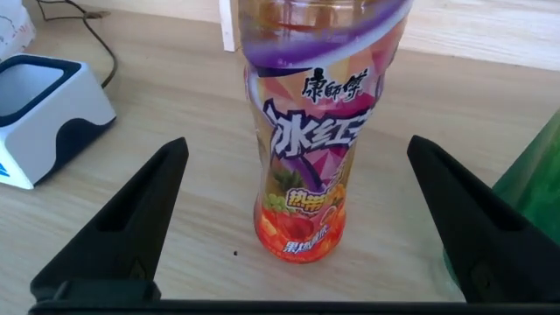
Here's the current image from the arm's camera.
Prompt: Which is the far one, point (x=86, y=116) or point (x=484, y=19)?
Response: The more distant is point (x=484, y=19).

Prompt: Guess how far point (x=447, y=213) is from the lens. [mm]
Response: Maybe 95 mm.

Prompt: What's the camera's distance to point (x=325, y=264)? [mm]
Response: About 204 mm from the camera.

